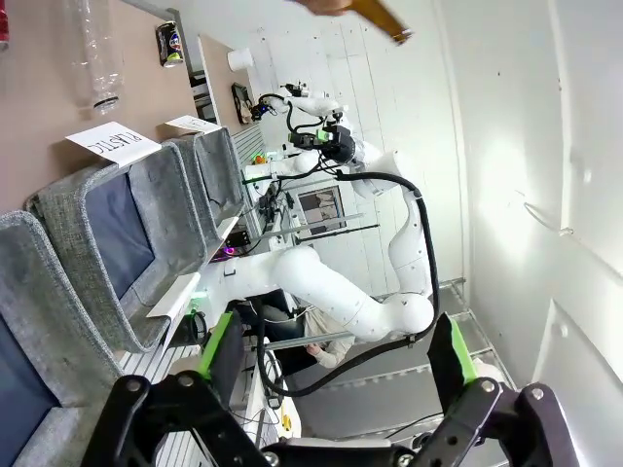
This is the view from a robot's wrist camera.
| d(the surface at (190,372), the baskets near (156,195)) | 2 ft |
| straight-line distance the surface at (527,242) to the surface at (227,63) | 8 ft |
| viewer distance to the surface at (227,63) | 7 ft |
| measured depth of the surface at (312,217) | 10 ft |
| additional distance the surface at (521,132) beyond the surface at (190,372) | 7 ft |
